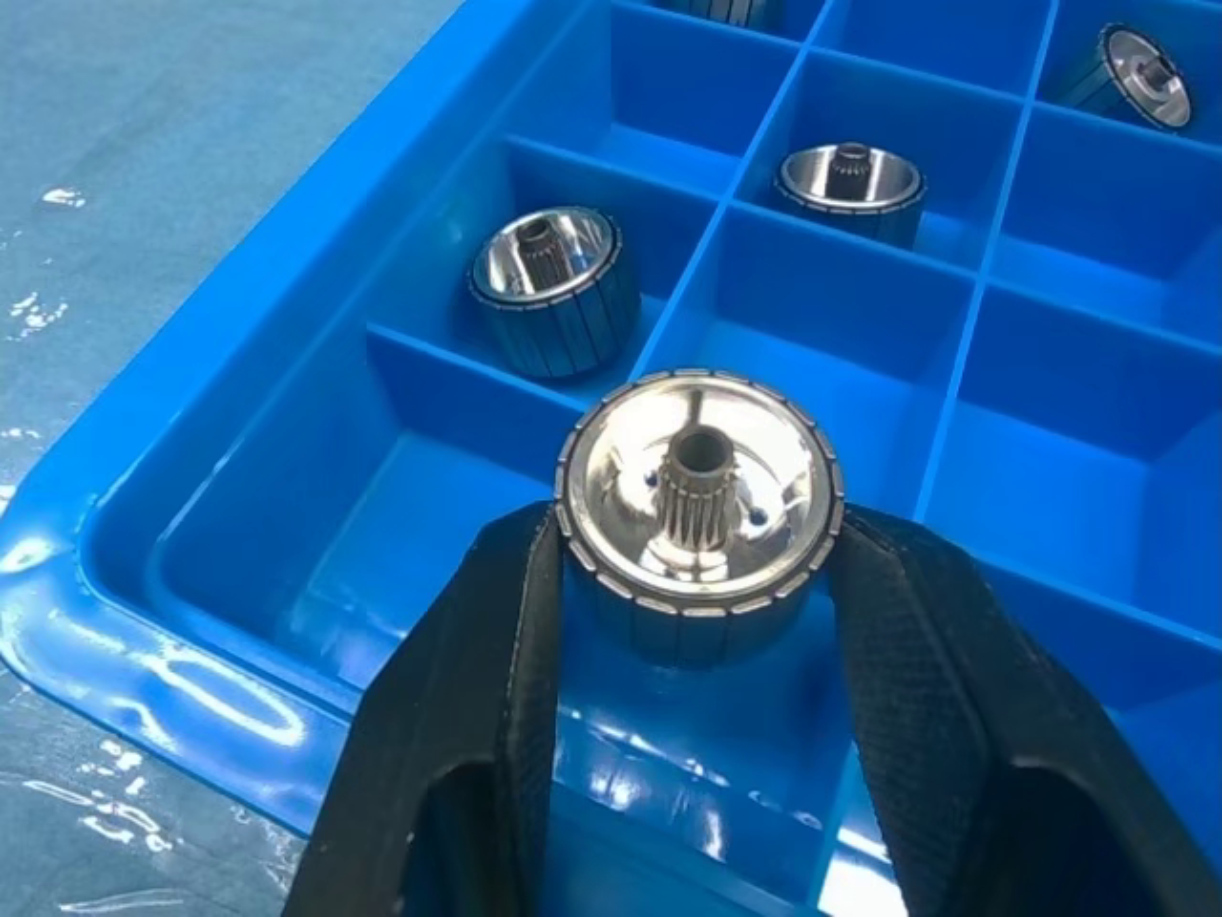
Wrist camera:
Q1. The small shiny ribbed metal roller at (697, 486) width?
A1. It measures about 3.8 cm.

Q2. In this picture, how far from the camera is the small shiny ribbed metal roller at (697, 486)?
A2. 9.1 cm from the camera.

